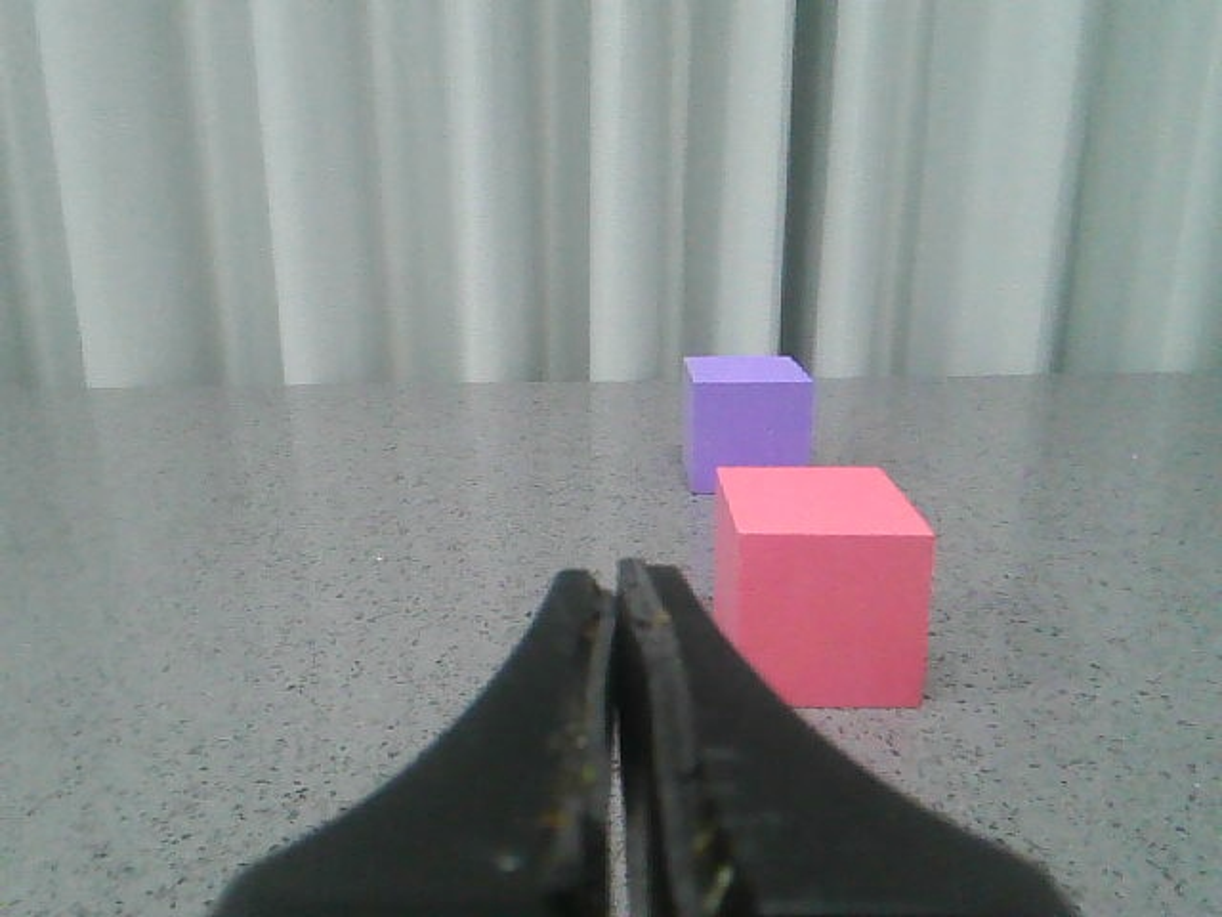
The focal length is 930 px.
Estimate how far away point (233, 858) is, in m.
0.242
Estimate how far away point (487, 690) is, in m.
0.088
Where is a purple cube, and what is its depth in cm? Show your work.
Location: (749, 405)
Endpoints: (686, 424), (812, 424)
Apparent size = 812 − 686 = 126 px
True size ≈ 6.5 cm
Depth = focal length × true size ÷ apparent size = 930 × 6.5 ÷ 126 = 48.0 cm
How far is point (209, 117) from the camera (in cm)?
67.9
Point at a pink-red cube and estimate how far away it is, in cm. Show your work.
Location: (825, 549)
Endpoints: (821, 706), (826, 469)
Apparent size = √((826 − 821)² + (706 − 469)²) = 237 px
True size ≈ 8.0 cm
Depth = focal length × true size ÷ apparent size = 930 × 8.0 ÷ 237 = 31.4 cm
